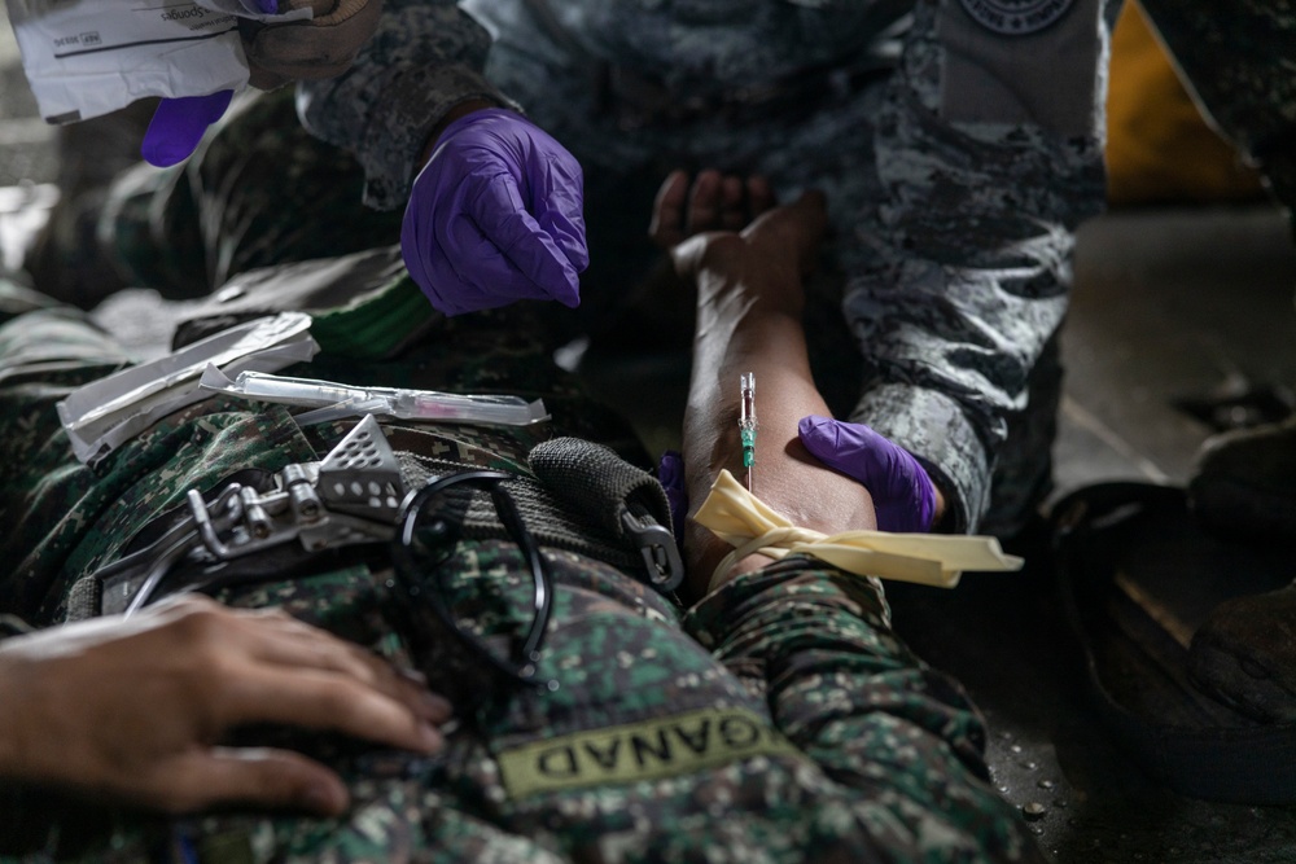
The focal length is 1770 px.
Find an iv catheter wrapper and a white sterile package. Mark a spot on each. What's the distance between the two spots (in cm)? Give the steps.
Iv catheter wrapper: pixel (376, 400), depth ≈ 82.4 cm
White sterile package: pixel (176, 382), depth ≈ 85.3 cm
Gap in the image plane ≈ 10.1 cm
Depth gap = 85.3 - 82.4 = 2.9 cm
Straight-line distance = sqrt(gap in the image plane^2 + depth gap^2) = sqrt(10.1^2 + 2.9^2) = 10.5 cm
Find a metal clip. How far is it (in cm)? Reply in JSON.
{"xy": [655, 551], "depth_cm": 77.1}
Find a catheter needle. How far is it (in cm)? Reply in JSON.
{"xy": [748, 422], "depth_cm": 84.7}
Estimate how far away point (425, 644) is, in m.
0.696
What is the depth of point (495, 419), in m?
0.848
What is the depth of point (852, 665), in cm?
70.5
